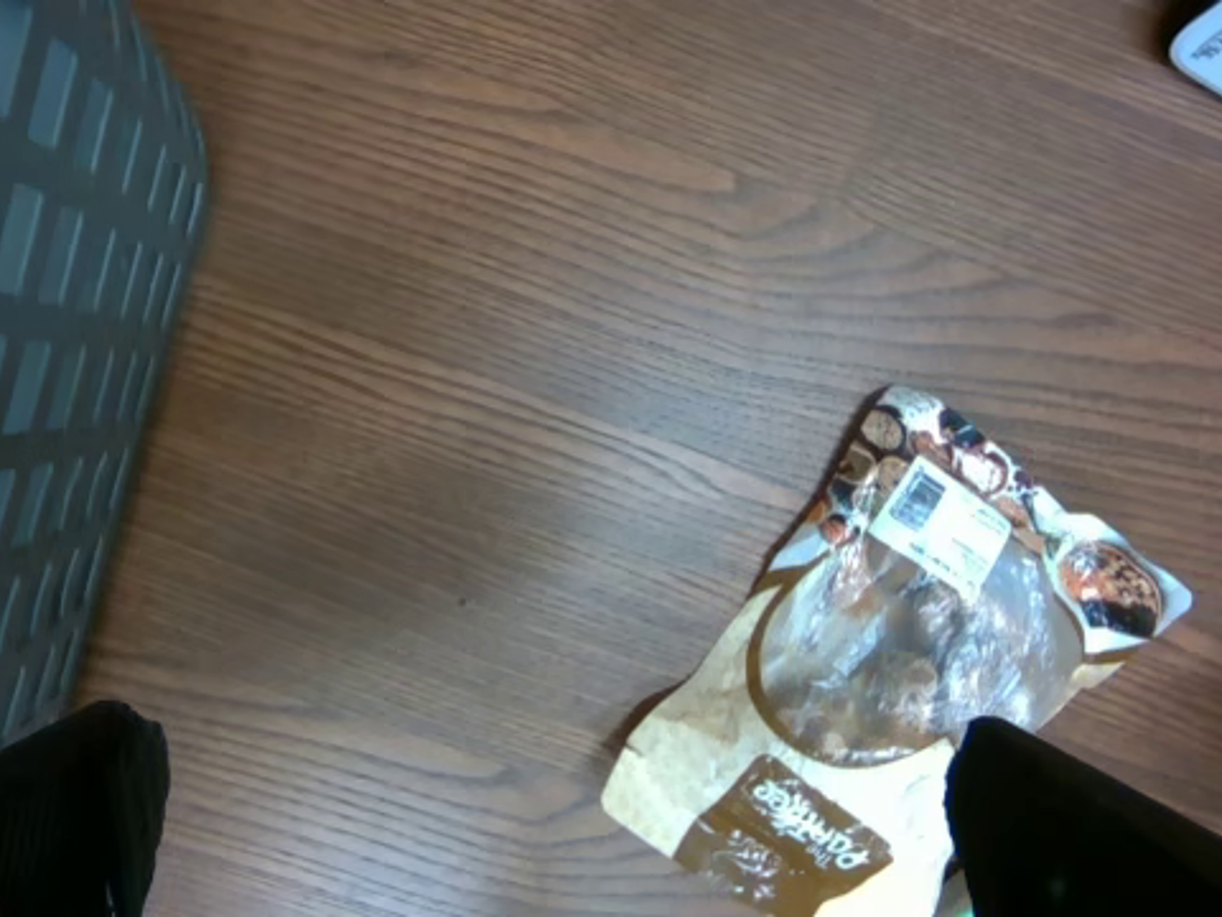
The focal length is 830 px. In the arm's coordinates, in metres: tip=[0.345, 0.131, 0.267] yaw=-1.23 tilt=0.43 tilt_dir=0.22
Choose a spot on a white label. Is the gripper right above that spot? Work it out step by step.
White label: at (940, 526)
Where the gripper would land: (513, 518)
Error right in the image ≈ 0.179 m
Error up in the image ≈ 0.001 m
Image right, in the arm's axes = (cos(yaw), sin(yaw)) = (cos(-1.23), sin(-1.23)) = (0.334, -0.942)
Image up, in the arm's axes = (-sin(yaw), cos(yaw)) = (0.942, 0.334)
Move = error right * image right + error up * image up = 0.179 * (0.334, -0.942) + 0.001 * (0.942, 0.334) = (0.061, -0.168) m
New position = tip + move = (0.345, 0.131) + (0.061, -0.168) = (0.406, -0.037) m
Length of the move = sqrt(0.061^2 + (-0.168)^2) = 0.179 m
Lined up (within 0.02 m)? 0.179 >= 0.02, so no
